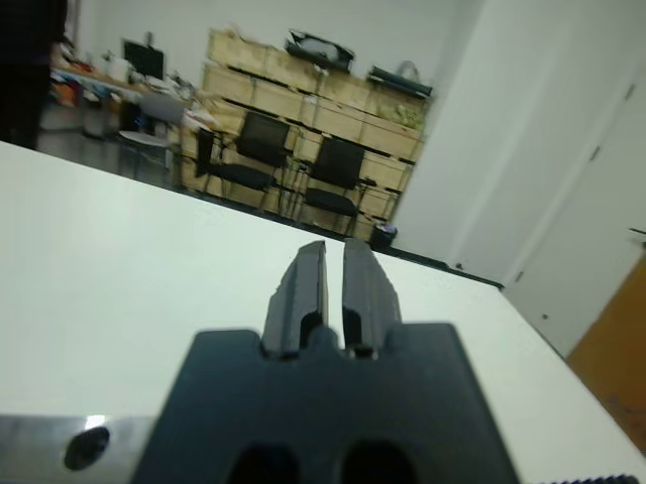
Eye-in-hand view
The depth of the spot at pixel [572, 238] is 7 feet.
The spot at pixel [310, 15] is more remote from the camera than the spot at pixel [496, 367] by 7 feet.
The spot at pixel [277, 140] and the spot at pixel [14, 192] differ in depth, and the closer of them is the spot at pixel [14, 192].
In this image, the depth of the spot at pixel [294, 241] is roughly 2 feet.
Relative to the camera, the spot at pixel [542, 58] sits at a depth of 7 feet.
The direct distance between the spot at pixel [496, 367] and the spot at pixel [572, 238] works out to 7 feet.
